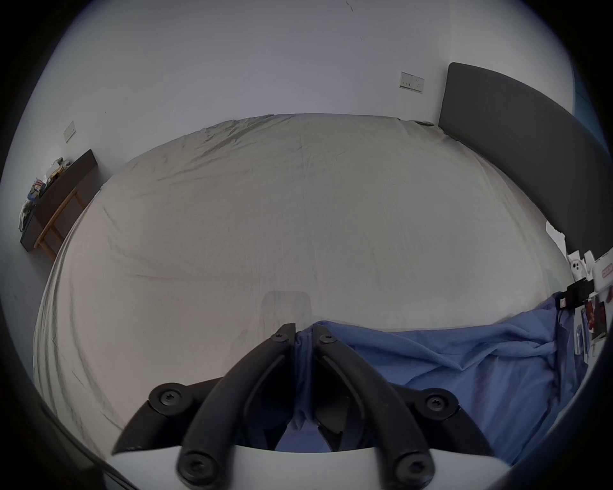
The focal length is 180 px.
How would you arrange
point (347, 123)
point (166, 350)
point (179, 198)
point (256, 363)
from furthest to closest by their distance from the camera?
1. point (347, 123)
2. point (179, 198)
3. point (166, 350)
4. point (256, 363)

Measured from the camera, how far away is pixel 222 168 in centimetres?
37.0

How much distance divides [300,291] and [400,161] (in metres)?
0.405

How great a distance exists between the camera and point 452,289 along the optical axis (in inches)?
6.77

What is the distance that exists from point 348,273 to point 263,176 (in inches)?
9.94

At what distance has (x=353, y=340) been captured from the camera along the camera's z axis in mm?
133

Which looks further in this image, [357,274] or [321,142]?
[321,142]

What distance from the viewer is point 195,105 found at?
1.982ft

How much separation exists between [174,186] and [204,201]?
0.149 m

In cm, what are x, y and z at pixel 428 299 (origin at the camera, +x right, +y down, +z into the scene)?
(13.5, 5.9, 16.8)

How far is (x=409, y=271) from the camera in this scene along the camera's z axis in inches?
7.53

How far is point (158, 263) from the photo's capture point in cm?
20.2

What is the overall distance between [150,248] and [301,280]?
0.250 meters

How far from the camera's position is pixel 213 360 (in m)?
0.134

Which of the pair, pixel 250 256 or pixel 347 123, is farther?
pixel 347 123

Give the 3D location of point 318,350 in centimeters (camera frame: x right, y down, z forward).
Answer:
(0.6, 5.1, 7.9)

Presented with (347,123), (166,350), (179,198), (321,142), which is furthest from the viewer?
(347,123)

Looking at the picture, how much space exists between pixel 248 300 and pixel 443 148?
2.703 feet

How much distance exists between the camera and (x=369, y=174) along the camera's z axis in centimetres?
33.2

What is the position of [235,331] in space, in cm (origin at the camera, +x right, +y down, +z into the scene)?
(-6.9, 8.2, 15.3)

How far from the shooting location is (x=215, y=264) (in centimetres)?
20.2

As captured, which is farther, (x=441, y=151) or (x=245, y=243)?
(x=441, y=151)

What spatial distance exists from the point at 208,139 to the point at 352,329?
76.3 cm
